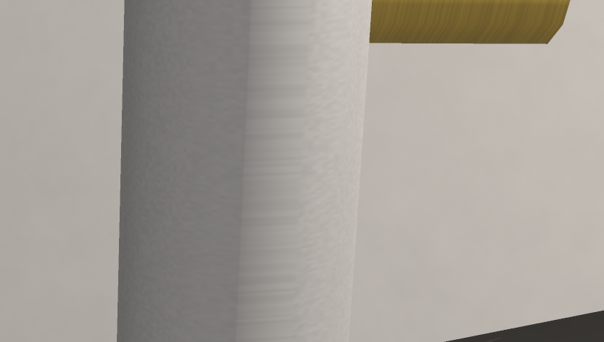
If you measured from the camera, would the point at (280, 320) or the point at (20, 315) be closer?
The point at (280, 320).
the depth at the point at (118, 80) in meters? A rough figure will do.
2.6 m.
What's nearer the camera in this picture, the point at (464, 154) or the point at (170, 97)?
The point at (170, 97).
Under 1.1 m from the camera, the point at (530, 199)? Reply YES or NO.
NO.
